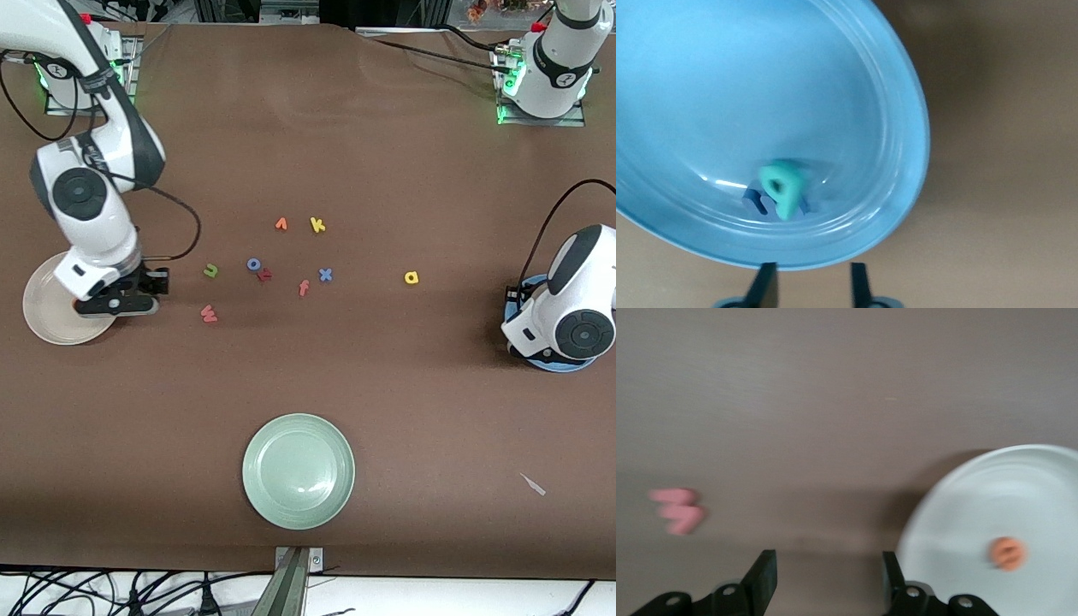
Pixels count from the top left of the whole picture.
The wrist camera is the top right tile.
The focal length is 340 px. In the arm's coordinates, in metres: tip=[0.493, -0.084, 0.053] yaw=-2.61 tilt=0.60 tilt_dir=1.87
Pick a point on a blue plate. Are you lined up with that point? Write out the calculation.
Blue plate: pixel (683, 71)
Going straight down, the gripper lands at: (827, 212)
Gap right in the picture: about -0.068 m
Gap up in the picture: about 0.082 m
Picture right, in the arm's axes = (cos(yaw), sin(yaw)) = (cos(-2.61), sin(-2.61)) = (-0.862, -0.507)
Picture up, in the arm's axes = (-sin(yaw), cos(yaw)) = (0.507, -0.862)
Move = gap right * picture right + gap up * picture up = -0.068 * (-0.862, -0.507) + 0.082 * (0.507, -0.862) = (0.100, -0.036) m
Target = tip + move = (0.493, -0.084) + (0.100, -0.036) = (0.593, -0.120) m
Distance to move = sqrt(0.100^2 + (-0.036)^2) = 0.106 m
Lined up (within 0.02 m)? 0.106 >= 0.02, so no
